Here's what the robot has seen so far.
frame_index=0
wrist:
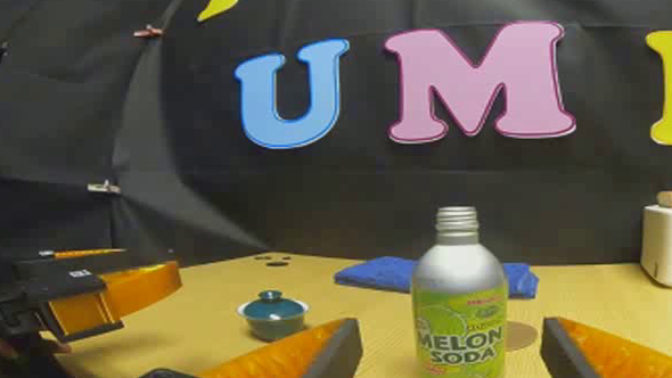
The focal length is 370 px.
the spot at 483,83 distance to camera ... 26 in.
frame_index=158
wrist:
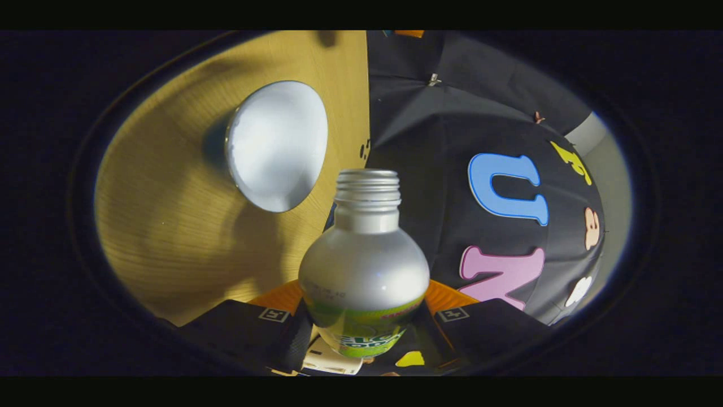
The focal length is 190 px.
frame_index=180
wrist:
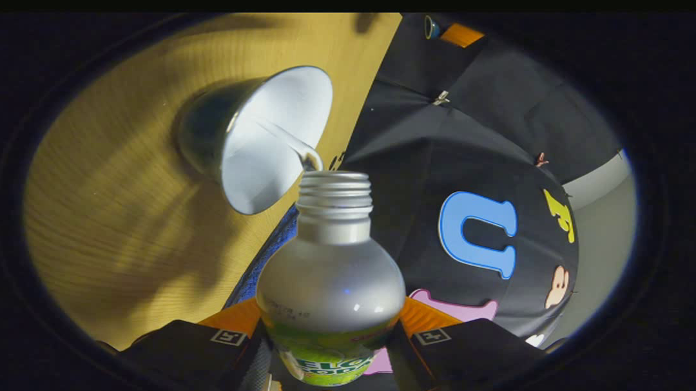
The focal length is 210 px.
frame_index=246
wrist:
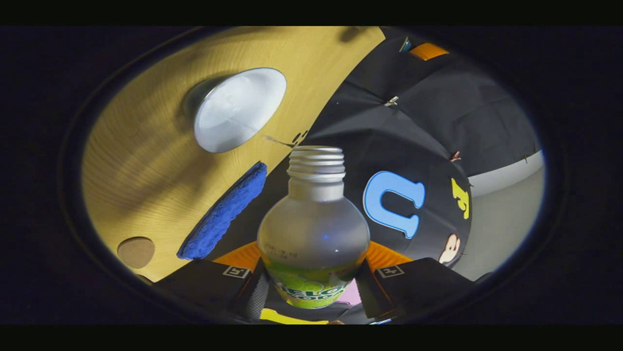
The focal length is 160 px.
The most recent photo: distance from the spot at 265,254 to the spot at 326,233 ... 2 in.
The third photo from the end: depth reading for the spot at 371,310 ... 3 in.
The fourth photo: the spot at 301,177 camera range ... 3 in.
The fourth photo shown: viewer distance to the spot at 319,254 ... 3 in.
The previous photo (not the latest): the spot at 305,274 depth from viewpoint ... 3 in.
